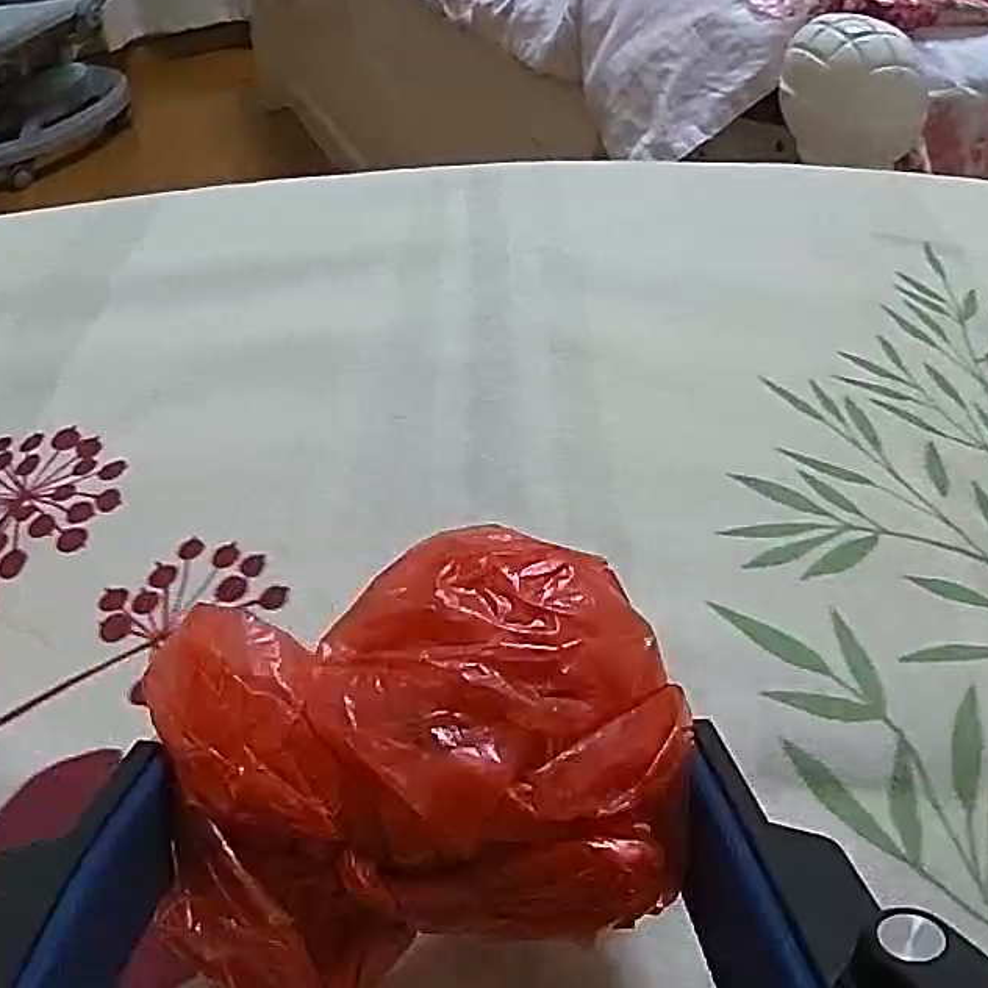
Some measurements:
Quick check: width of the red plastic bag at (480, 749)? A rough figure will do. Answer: about 4 cm
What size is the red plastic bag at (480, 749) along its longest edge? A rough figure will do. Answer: about 6 cm
